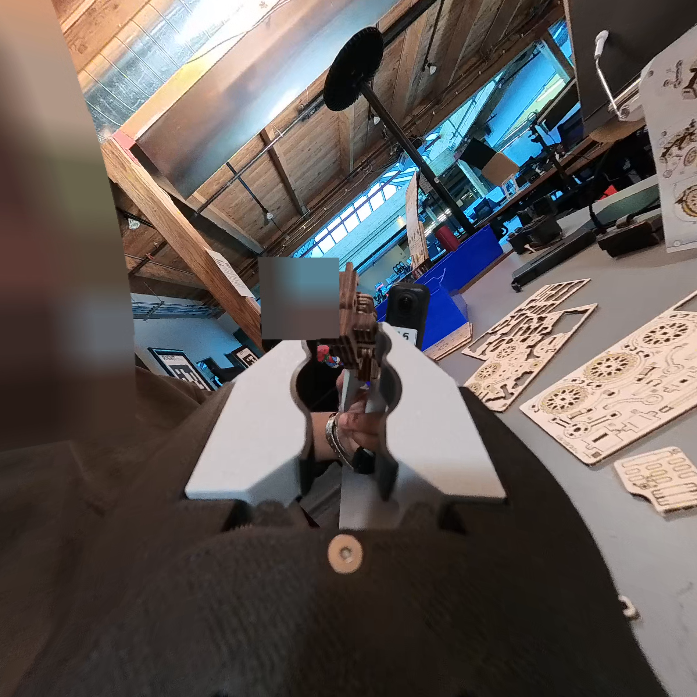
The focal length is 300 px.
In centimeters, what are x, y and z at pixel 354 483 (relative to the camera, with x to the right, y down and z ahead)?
(0.7, 16.4, 35.9)

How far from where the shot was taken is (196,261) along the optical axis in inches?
80.98

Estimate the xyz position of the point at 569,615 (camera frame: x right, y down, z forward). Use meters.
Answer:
(0.032, 0.039, 0.043)

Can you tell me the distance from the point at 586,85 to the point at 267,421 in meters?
0.523

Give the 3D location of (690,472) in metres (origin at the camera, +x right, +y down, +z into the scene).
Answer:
(0.158, 0.057, 0.137)

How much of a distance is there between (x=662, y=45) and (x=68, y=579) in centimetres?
62.1

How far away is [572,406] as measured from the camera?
0.723 ft

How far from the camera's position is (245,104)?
7.087ft

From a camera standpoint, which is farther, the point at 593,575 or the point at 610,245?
the point at 610,245

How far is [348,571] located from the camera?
0.165ft

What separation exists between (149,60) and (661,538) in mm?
2537

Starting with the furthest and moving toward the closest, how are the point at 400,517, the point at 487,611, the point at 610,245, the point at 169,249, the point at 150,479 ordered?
1. the point at 169,249
2. the point at 610,245
3. the point at 400,517
4. the point at 150,479
5. the point at 487,611

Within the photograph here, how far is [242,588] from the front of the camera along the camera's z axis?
1.80 inches

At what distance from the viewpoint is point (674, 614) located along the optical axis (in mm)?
108

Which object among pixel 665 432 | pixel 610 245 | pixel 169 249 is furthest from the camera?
pixel 169 249

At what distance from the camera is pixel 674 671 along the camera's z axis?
0.098 metres

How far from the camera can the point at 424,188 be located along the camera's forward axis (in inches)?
170.34

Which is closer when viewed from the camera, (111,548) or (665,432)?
(111,548)

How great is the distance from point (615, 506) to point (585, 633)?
0.500 ft

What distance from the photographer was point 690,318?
0.697 ft

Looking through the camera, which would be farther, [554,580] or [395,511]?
[395,511]

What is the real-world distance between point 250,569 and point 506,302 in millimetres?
586

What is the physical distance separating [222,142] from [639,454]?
2800mm
